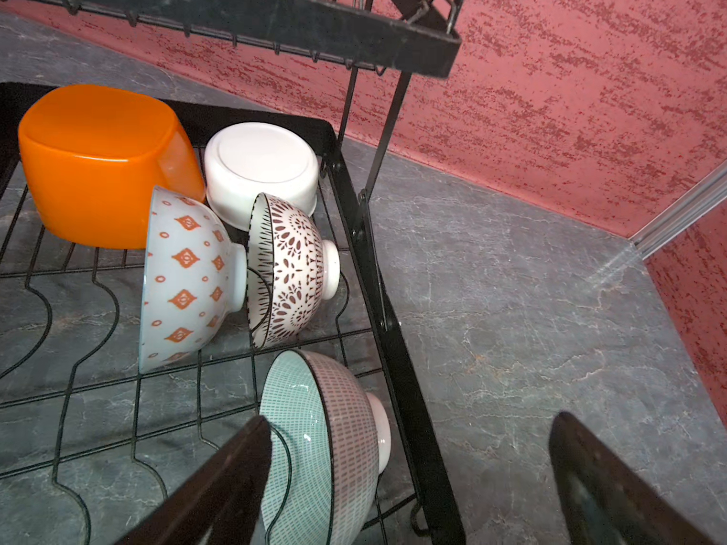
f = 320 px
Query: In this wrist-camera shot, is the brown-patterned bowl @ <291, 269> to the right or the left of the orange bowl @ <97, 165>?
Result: right
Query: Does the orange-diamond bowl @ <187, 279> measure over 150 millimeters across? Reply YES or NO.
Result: NO
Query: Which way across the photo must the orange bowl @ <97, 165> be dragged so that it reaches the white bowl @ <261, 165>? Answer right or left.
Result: right
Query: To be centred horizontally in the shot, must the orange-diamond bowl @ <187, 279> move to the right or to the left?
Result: right
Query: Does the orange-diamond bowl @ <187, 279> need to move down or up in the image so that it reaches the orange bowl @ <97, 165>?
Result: up
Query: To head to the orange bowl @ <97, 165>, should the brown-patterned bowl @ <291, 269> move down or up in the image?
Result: up
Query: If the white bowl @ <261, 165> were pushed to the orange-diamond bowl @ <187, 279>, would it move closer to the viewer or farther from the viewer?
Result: closer
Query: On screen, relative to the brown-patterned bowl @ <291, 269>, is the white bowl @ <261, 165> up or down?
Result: up
